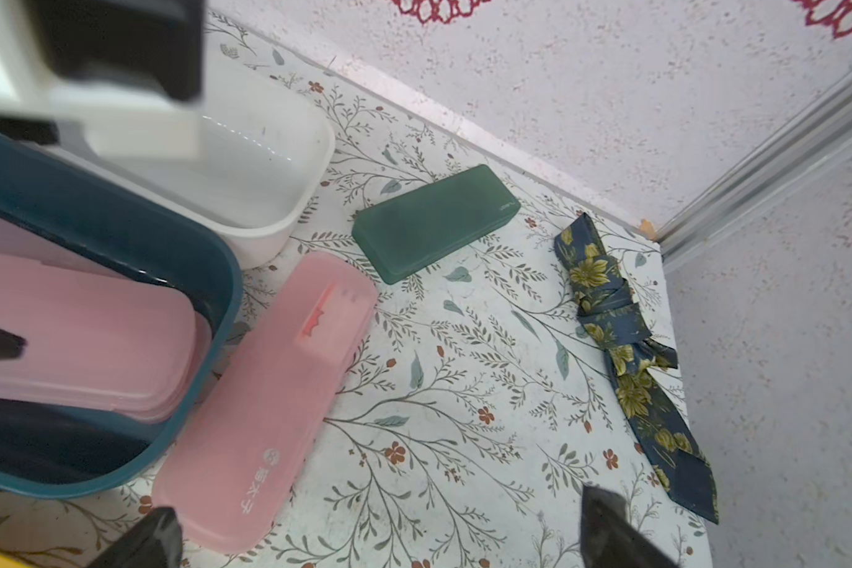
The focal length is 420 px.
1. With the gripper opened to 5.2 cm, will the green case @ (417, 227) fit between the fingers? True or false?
False.
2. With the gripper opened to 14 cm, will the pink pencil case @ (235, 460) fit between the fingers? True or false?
True.
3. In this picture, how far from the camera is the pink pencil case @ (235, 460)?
26.4 cm.
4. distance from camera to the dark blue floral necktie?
41.9 cm.
